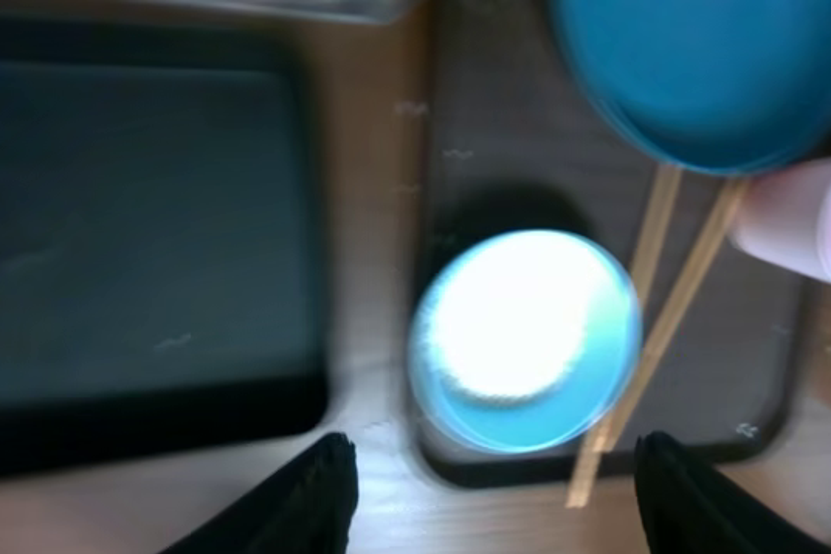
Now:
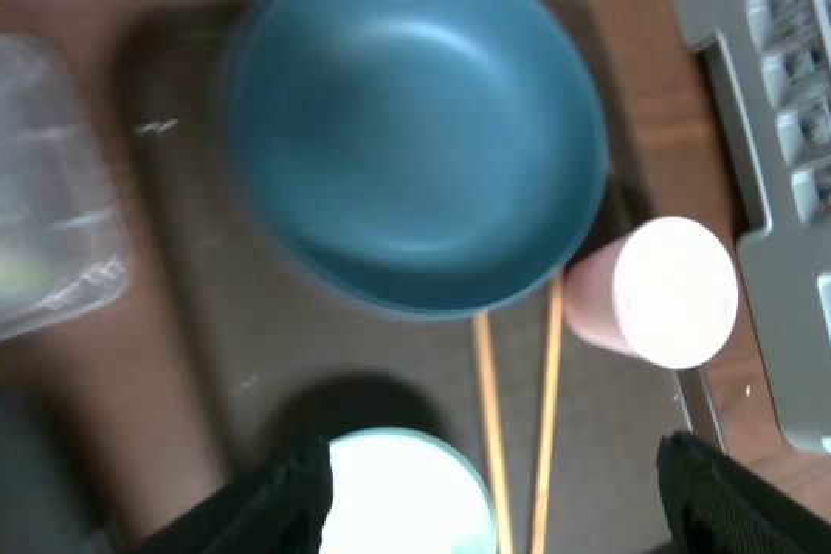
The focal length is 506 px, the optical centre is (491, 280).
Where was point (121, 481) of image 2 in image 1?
[333, 193]
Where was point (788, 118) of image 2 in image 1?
out of view
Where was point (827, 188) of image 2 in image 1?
out of view
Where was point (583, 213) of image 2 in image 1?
[809, 123]
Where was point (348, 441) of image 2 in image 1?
[552, 234]
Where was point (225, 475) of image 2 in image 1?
[413, 227]
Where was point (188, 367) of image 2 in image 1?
[417, 116]
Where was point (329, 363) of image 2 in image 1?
[530, 168]
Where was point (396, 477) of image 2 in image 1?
[553, 288]
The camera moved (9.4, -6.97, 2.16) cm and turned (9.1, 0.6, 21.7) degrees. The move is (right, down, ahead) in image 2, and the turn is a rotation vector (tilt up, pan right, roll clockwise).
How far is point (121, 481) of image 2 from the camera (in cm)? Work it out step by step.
Match in image 1: (333, 193)
Lens distortion: small
Without the rotation = (333, 193) rotated by (-9.1, -0.6, -21.7) degrees = (322, 337)
Parallax in x = 322 - 121 = 201 px
Pixels from centre = 322 - 491 = -169 px
Depth = (focal length * move right - pixels from centre * move ahead) / parallax = (506 * 9.4 - (-169) * 2.16) / 201 = (4756.4 - (-365.04)) / 201 = 5121.44 / 201 = 25.5 cm
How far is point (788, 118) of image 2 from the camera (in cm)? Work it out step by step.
Match in image 1: out of view, so can't triangulate
Estimated depth ≈ 33.0 cm
